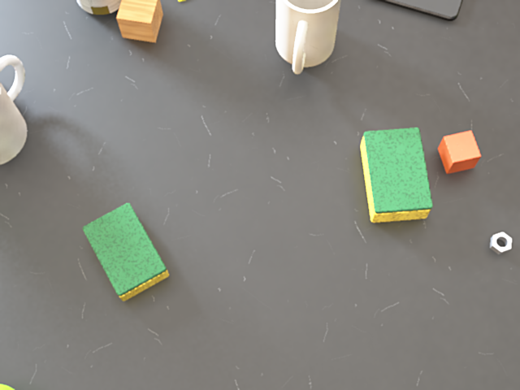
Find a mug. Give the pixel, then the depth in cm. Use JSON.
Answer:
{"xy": [306, 30], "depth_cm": 83.0}

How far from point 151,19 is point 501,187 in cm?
43.8

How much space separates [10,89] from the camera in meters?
0.883

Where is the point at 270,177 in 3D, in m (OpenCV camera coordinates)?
(0.011, -0.019, 0.870)

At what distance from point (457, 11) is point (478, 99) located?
4.53 inches

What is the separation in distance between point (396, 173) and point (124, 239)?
0.966ft

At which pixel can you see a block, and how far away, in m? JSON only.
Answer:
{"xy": [140, 19], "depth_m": 0.898}

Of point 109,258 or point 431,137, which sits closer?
point 109,258

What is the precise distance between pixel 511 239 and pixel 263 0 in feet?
1.332

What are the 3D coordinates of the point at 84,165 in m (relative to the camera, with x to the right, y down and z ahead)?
(-0.196, -0.033, 0.877)

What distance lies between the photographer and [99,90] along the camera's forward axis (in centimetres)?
91.1

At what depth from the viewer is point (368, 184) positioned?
0.847 metres

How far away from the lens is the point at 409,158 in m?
0.839

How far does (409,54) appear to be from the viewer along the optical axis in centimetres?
92.5

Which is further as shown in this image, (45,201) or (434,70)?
(434,70)

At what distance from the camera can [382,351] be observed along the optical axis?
31.49 inches

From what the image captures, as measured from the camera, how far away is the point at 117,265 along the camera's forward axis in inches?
31.74

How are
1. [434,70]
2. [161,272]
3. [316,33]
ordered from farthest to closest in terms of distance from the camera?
[434,70]
[316,33]
[161,272]

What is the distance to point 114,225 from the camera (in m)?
0.822
